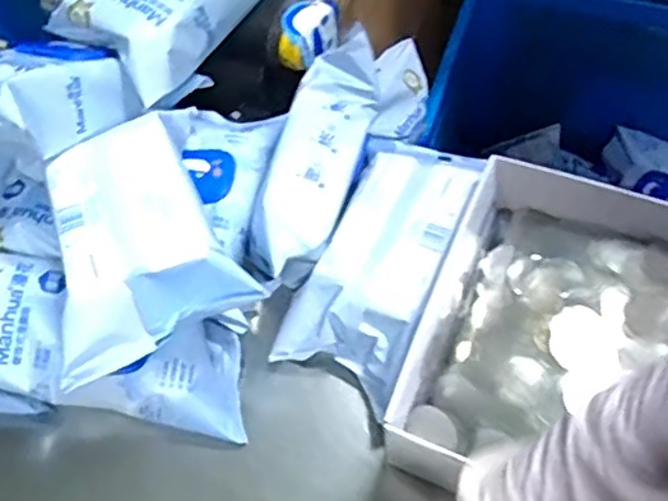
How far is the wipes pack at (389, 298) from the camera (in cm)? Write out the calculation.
Edge pixels: (474, 166), (374, 410)
Physical span ≈ 23.3 cm
Span in the image = √((474 − 374)² + (410 − 166)²) = 264 px
Focal length ≈ 720 px
Distance from the camera = focal length × physical span ÷ span in the image = 720 × 23.3 ÷ 264 = 63.5 cm
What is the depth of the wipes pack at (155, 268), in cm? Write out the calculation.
Edge pixels: (61, 388), (263, 289)
Physical span ≈ 17.9 cm
Span in the image = √((263 − 61)² + (388 − 289)²) = 225 px
Distance from the camera = focal length × physical span ÷ span in the image = 720 × 17.9 ÷ 225 = 57.3 cm
